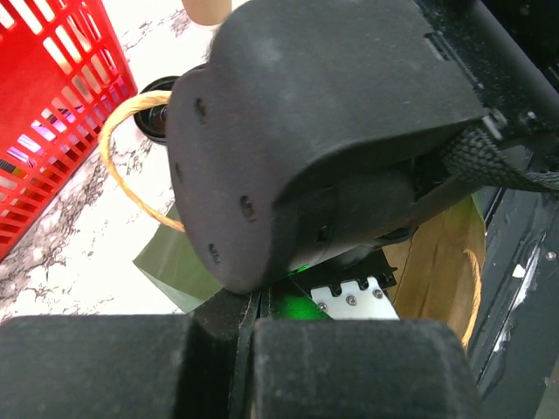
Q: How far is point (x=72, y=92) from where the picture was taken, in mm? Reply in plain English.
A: The range from the camera to point (x=72, y=92) is 348 mm.
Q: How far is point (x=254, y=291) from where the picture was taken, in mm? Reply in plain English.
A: The range from the camera to point (x=254, y=291) is 95 mm.
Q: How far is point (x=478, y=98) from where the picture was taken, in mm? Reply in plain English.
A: The range from the camera to point (x=478, y=98) is 85 mm.
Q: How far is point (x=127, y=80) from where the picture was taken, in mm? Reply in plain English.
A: The range from the camera to point (x=127, y=80) is 414 mm.
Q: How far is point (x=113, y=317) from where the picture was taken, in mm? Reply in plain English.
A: The range from the camera to point (x=113, y=317) is 34 mm.
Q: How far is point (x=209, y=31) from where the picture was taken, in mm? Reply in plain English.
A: The range from the camera to point (x=209, y=31) is 489 mm.
